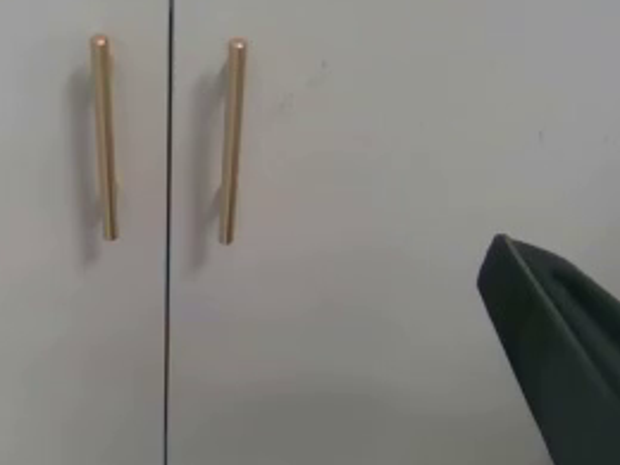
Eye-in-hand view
The depth of pixel (265, 361) is 62.8 centimetres.
In the real scene, pixel (249, 127) and pixel (87, 156) are separated by 10.7 centimetres, point to point.
The depth of pixel (122, 156) is 49.7 centimetres.
Comparing pixel (499, 399) and pixel (249, 127), the more distant object is pixel (499, 399).
